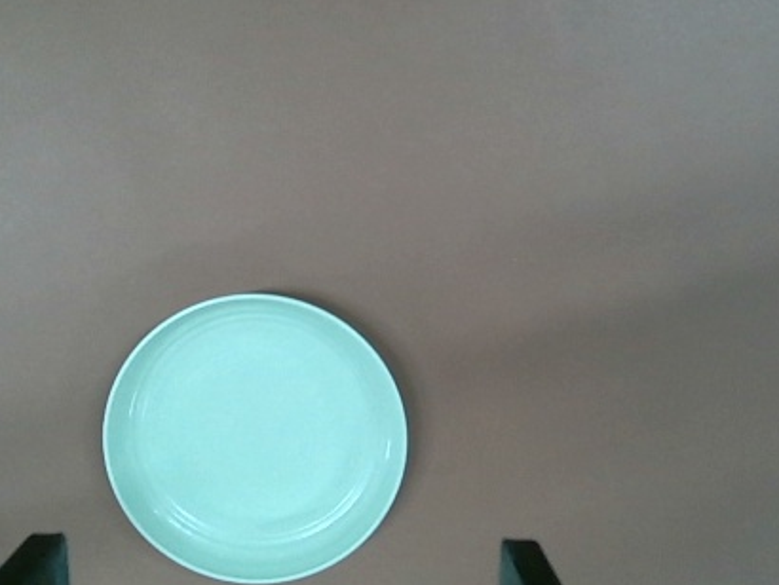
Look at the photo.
For alignment with the green plate at (x=257, y=435), what lateral step should the arm take, in cm?
left by 4.2 centimeters
Tool tip moves 20 centimeters along its heading. Still short of the green plate at (x=257, y=435) afterwards? True or false?
true
